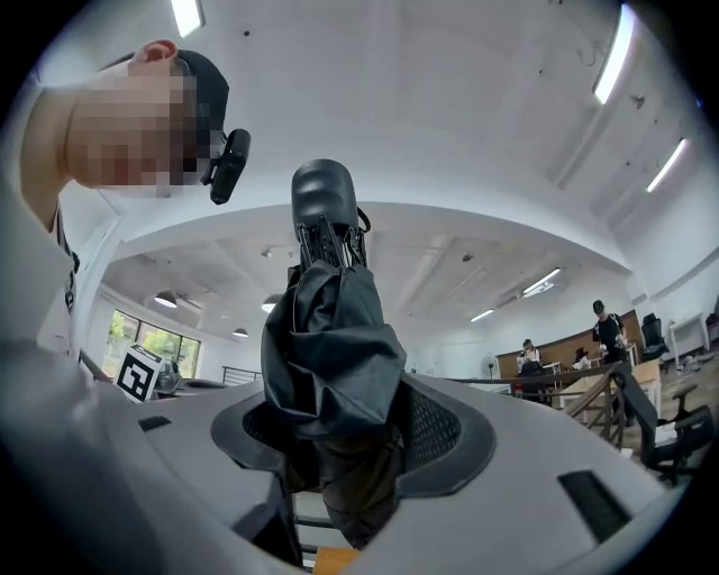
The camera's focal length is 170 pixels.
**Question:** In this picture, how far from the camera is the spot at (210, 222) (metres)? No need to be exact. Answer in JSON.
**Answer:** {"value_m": 0.93}

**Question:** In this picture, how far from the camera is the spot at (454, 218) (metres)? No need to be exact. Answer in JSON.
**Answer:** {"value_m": 0.96}

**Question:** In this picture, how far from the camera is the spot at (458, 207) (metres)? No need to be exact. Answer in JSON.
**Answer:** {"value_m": 0.91}

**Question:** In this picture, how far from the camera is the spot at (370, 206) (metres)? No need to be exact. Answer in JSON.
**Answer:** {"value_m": 0.92}

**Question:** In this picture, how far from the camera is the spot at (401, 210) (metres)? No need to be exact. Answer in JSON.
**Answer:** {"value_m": 0.94}

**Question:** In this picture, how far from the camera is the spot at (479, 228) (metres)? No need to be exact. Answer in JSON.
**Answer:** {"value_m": 1.01}

